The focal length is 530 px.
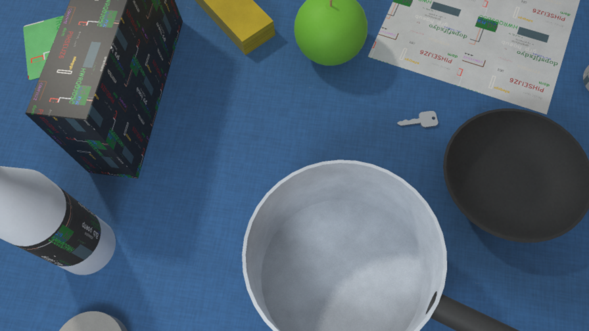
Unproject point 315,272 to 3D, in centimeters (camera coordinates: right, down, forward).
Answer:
(2.1, 10.7, 52.7)

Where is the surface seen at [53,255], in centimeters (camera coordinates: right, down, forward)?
(-21.4, 8.0, 47.1)

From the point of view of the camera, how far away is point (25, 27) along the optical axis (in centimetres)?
67.7

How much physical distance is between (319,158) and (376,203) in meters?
0.085

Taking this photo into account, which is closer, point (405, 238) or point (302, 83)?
point (405, 238)

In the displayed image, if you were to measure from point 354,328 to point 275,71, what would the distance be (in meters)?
0.306

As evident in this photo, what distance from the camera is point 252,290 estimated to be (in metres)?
0.439

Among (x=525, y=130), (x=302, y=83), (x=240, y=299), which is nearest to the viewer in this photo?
(x=240, y=299)

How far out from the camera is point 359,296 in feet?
1.691

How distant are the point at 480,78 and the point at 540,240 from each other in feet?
0.674

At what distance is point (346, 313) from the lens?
0.510 metres

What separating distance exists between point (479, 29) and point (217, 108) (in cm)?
32.6

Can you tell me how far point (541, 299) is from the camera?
1.669 ft

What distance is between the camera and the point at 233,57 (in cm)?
64.1

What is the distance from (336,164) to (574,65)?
0.334 meters

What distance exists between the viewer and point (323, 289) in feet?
1.706

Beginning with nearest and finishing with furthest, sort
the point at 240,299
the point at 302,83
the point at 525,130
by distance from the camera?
the point at 240,299 → the point at 525,130 → the point at 302,83

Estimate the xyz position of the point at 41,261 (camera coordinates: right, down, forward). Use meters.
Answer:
(-0.264, 0.101, 0.552)

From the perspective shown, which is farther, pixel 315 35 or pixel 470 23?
pixel 470 23

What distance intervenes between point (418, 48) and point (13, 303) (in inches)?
20.59

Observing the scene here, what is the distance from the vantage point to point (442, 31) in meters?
0.638

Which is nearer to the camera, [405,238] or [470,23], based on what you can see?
[405,238]

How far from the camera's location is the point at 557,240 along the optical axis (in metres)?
0.530
